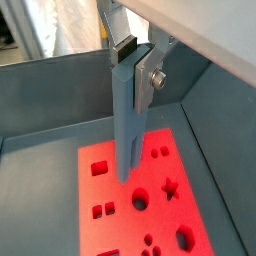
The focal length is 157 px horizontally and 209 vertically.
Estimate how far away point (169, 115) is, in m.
0.476
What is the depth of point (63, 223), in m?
0.335
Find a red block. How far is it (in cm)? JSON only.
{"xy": [151, 205], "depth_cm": 30.5}
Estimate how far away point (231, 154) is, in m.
0.358
